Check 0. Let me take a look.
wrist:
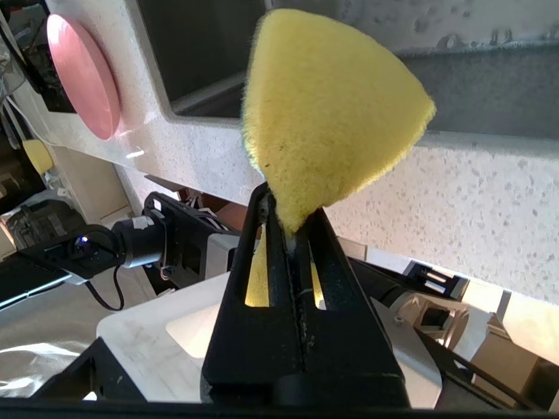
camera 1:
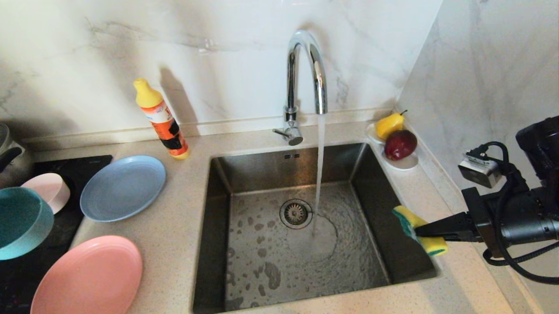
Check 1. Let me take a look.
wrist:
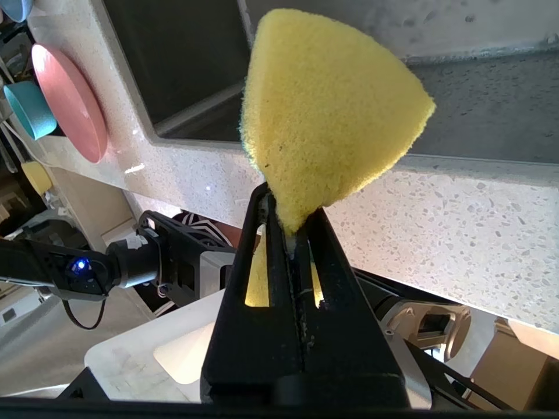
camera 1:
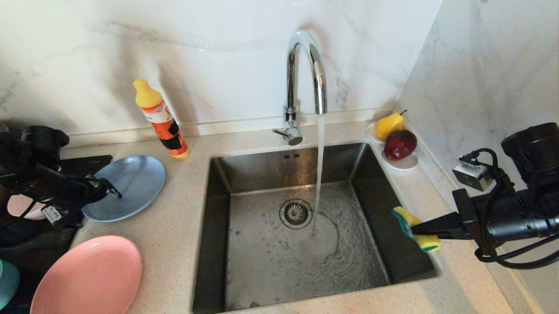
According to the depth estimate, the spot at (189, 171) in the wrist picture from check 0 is 531 mm from the camera.
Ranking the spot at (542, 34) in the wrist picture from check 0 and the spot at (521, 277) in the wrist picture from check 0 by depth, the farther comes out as the spot at (542, 34) in the wrist picture from check 0.
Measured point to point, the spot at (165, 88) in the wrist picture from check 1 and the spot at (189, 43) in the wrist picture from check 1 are 73 mm apart.
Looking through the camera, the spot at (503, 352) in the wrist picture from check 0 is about 1310 mm away.
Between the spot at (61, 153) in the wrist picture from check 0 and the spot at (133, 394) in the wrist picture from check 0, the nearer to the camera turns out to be the spot at (133, 394) in the wrist picture from check 0.
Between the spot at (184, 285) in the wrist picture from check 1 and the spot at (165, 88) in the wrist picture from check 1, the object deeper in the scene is the spot at (184, 285) in the wrist picture from check 1.
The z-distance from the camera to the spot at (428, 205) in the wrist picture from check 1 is 253 mm.
